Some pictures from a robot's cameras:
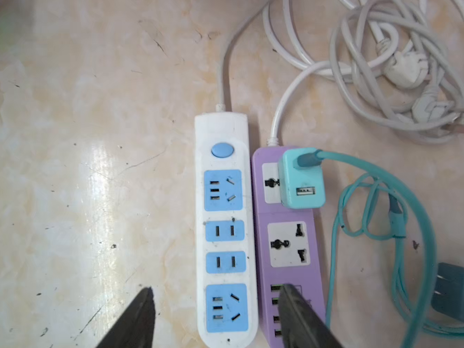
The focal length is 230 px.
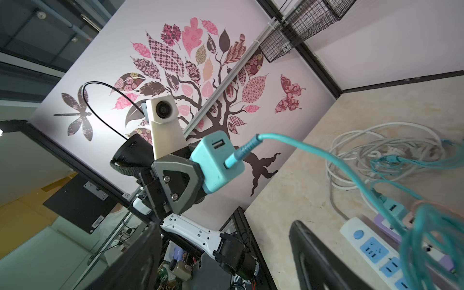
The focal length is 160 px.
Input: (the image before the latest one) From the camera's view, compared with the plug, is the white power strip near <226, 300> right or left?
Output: Left
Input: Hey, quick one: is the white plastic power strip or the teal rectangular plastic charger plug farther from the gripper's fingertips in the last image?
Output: The white plastic power strip
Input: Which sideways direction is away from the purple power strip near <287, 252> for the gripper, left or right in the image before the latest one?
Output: Left
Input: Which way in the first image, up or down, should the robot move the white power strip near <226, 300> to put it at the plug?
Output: Up
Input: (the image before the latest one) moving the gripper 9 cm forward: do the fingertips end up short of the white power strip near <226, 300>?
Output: Nope
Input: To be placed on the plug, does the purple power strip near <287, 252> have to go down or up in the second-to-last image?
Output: Up
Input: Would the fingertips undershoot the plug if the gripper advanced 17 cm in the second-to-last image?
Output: Nope
